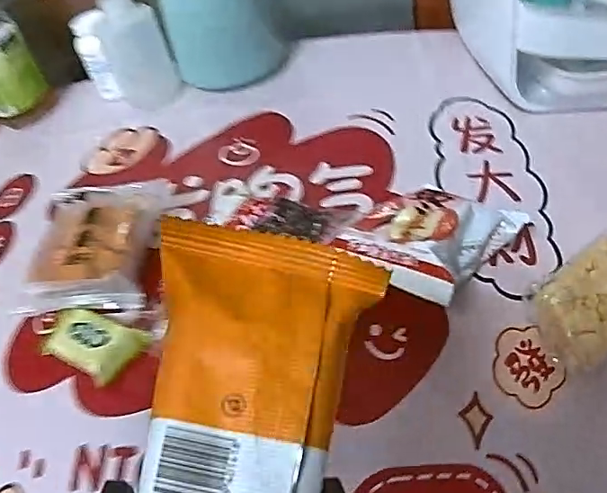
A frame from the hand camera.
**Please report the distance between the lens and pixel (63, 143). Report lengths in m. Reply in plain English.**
Roughly 0.550 metres from the viewpoint.

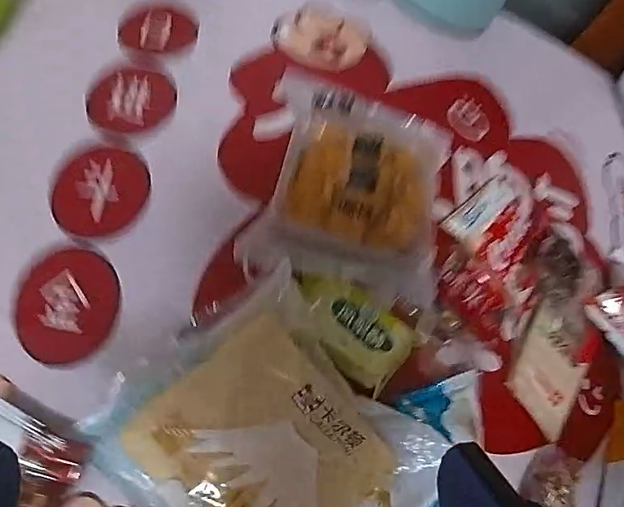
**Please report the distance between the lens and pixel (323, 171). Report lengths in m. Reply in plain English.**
Roughly 0.255 metres from the viewpoint.

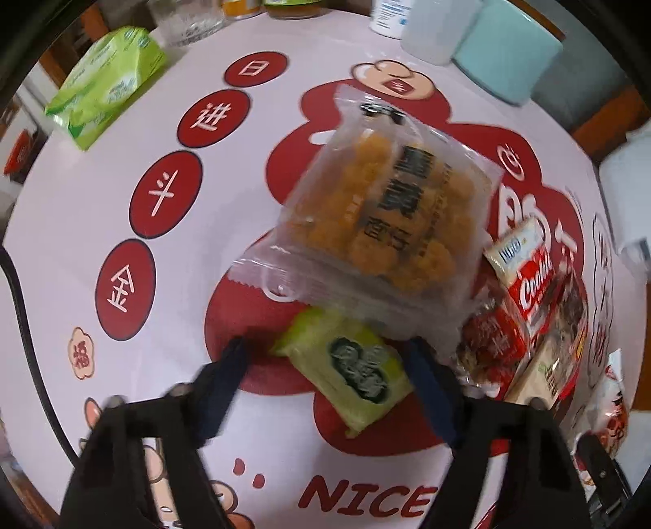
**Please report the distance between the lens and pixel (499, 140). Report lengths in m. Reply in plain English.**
Roughly 0.163 metres from the viewpoint.

